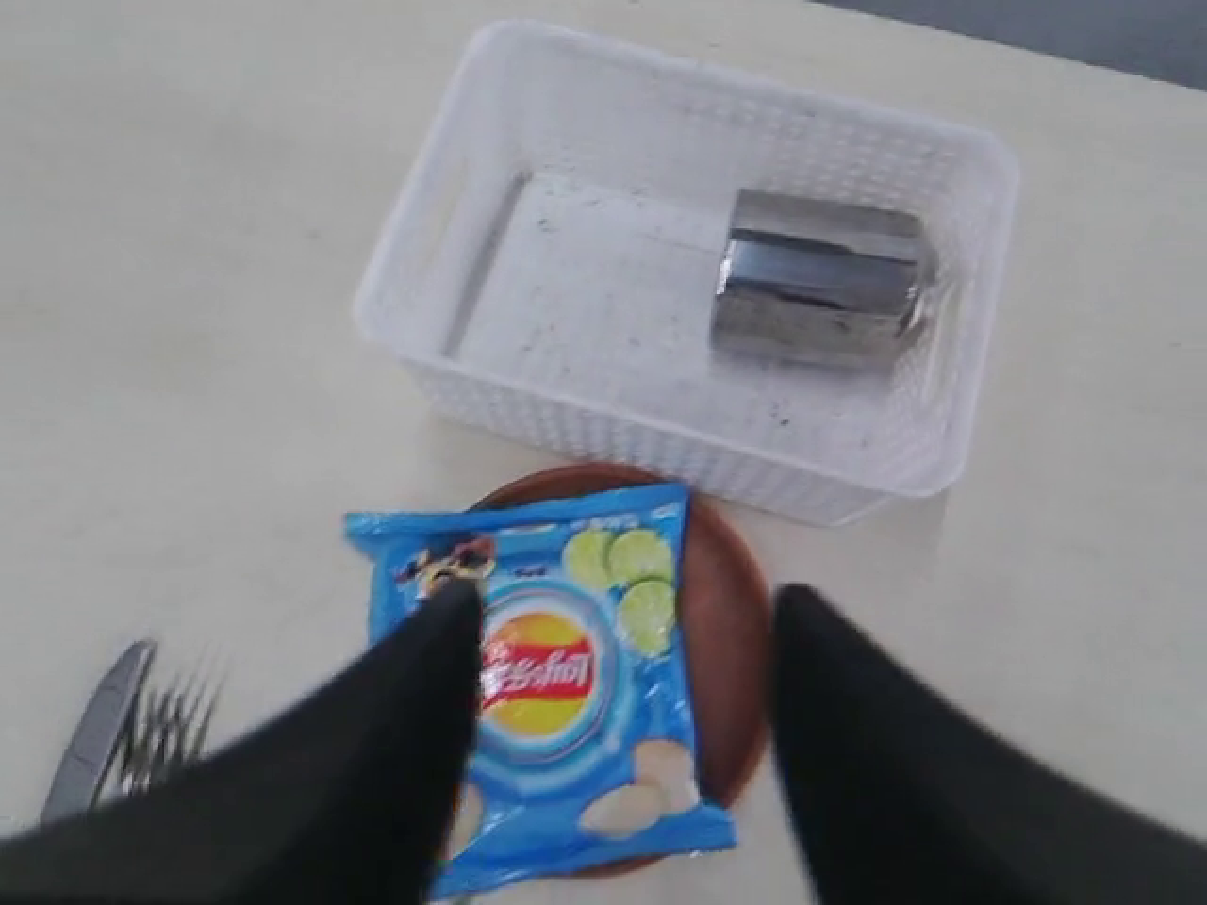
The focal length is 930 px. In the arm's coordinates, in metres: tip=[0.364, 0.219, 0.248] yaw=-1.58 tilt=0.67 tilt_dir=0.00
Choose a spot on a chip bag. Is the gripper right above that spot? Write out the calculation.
Chip bag: at (579, 781)
Spot straight below the gripper: (595, 699)
Gap right in the picture ≈ -0.005 m
Gap up in the picture ≈ -0.025 m
Picture right, in the arm's axes = (cos(yaw), sin(yaw)) = (cos(-1.58), sin(-1.58)) = (-0.009, -1.000)
Picture up, in the arm's axes = (-sin(yaw), cos(yaw)) = (1.000, -0.009)
Move = gap right × picture right + gap up × picture up = -0.005 × (-0.009, -1.000) + (-0.025) × (1.000, -0.009) = (-0.025, 0.005) m
Target = tip + move = (0.364, 0.219) + (-0.025, 0.005) = (0.339, 0.224) m
Length of the move = √((-0.025)² + 0.005²) = 0.025 m
Lined up (within 0.02 m)? 0.025 ≥ 0.02, so no
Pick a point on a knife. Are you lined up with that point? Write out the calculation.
Knife: at (85, 762)
Spot straight below the gripper: (595, 699)
Gap right in the picture ≈ -0.191 m
Gap up in the picture ≈ -0.024 m
Picture right, in the arm's axes = (cos(yaw), sin(yaw)) = (cos(-1.58), sin(-1.58)) = (-0.009, -1.000)
Picture up, in the arm's axes = (-sin(yaw), cos(yaw)) = (1.000, -0.009)
Move = gap right × picture right + gap up × picture up = -0.191 × (-0.009, -1.000) + (-0.024) × (1.000, -0.009) = (-0.022, 0.191) m
Target = tip + move = (0.364, 0.219) + (-0.022, 0.191) = (0.342, 0.410) m
Length of the move = √((-0.022)² + 0.191²) = 0.192 m
Lined up (within 0.02 m)? 0.192 ≥ 0.02, so no
